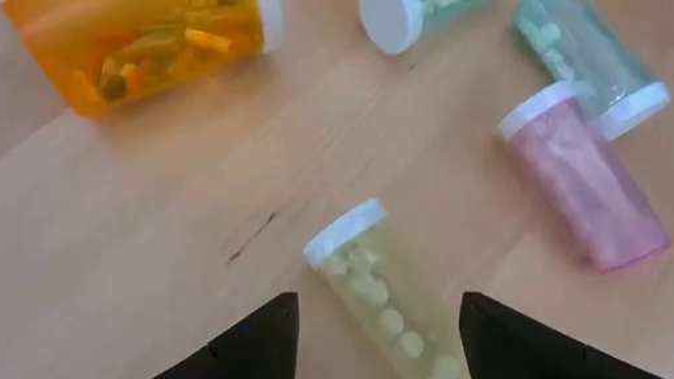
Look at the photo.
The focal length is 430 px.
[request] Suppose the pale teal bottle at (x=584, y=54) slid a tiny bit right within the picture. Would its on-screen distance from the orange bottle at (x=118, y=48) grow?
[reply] yes
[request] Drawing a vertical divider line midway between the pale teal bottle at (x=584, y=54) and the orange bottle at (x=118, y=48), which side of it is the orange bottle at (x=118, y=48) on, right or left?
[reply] left
